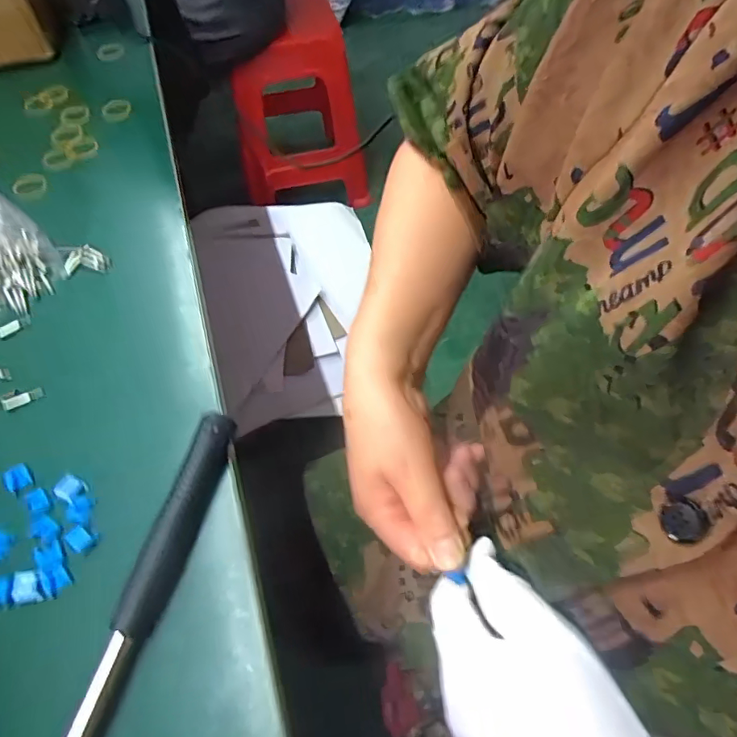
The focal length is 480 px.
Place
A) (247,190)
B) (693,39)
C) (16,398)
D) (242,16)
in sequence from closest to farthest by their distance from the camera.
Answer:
(693,39) < (16,398) < (242,16) < (247,190)

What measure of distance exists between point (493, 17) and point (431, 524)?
0.291 meters

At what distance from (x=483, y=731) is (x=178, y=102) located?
1.350m

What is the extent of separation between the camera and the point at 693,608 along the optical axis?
185mm

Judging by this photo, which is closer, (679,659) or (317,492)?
(679,659)

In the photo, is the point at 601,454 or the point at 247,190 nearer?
the point at 601,454

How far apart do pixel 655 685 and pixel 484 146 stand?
294mm

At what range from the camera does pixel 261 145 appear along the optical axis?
139.5 centimetres

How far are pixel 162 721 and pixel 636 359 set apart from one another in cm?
28.4

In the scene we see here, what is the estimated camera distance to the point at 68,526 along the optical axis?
0.974ft

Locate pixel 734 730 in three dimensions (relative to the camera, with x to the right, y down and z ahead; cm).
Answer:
(13.1, 12.9, 17.1)

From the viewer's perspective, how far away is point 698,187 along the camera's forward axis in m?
0.171

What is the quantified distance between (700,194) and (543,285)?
0.068m

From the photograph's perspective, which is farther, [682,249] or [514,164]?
[514,164]

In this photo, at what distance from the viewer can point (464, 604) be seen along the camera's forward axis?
10.03 inches

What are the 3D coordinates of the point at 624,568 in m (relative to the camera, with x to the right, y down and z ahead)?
(0.105, 0.082, 0.196)

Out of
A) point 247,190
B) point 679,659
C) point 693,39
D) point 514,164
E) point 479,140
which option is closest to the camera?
point 693,39

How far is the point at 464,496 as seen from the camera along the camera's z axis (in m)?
0.300

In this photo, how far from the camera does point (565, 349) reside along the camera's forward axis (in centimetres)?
20.9

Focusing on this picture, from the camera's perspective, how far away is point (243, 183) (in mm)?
1489

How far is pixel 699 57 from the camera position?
0.160 metres

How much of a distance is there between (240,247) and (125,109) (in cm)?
48.2

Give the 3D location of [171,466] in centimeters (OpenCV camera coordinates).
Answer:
(-14.2, 7.0, 34.4)
